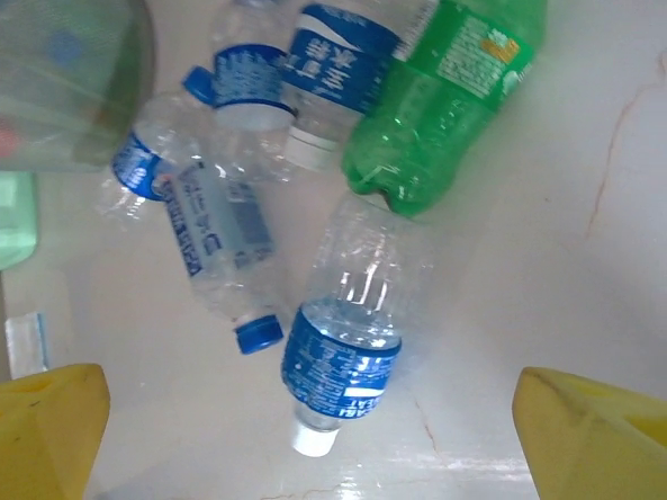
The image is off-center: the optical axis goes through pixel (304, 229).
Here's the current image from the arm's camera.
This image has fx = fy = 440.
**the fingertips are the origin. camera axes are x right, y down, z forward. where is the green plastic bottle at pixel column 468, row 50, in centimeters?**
[7.1, -11.3, 10.0]

